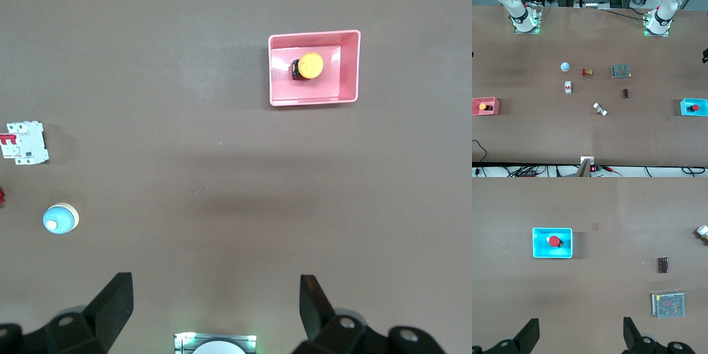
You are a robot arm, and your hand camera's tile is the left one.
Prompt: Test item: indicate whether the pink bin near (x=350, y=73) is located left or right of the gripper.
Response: Going by the photo, right.

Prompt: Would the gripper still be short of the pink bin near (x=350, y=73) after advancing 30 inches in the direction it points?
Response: No.

